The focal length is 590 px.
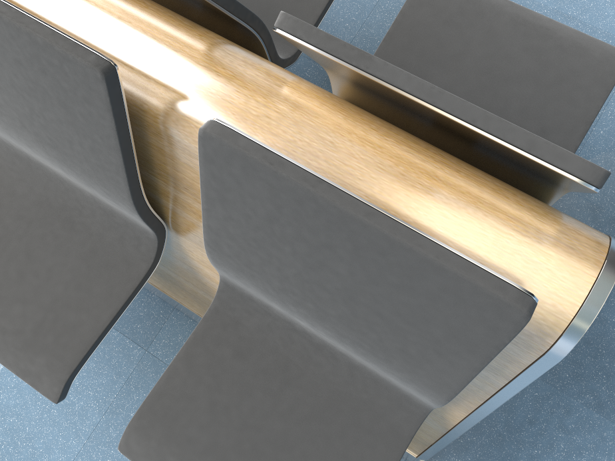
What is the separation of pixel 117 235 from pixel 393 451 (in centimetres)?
74

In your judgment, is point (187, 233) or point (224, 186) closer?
point (224, 186)

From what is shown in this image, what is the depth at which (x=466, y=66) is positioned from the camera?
1328 millimetres

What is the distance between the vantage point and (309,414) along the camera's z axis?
3.84 ft

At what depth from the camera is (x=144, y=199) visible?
1.11m

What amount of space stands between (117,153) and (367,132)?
0.41 meters

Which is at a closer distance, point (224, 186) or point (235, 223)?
point (224, 186)

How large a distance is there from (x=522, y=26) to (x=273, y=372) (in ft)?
3.05

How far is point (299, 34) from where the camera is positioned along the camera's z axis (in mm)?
824

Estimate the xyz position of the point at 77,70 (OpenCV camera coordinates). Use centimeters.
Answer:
(-34, -23, 86)

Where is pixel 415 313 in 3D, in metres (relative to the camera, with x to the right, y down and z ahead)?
(0.15, 0.12, 0.82)

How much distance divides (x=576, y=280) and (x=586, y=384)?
2.77 feet

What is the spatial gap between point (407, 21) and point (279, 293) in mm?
741

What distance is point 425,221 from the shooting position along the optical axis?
0.84 meters

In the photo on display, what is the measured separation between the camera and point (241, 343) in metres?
1.22

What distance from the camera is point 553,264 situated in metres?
0.81

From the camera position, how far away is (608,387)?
1.49 metres

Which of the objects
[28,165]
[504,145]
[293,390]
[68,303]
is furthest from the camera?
[28,165]

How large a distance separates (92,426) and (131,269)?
57 cm

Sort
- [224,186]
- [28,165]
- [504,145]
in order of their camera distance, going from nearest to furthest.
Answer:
[504,145] → [224,186] → [28,165]

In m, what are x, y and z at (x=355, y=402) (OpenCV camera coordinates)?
(0.09, 0.34, 1.17)

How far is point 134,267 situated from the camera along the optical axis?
1.29m

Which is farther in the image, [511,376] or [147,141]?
[147,141]
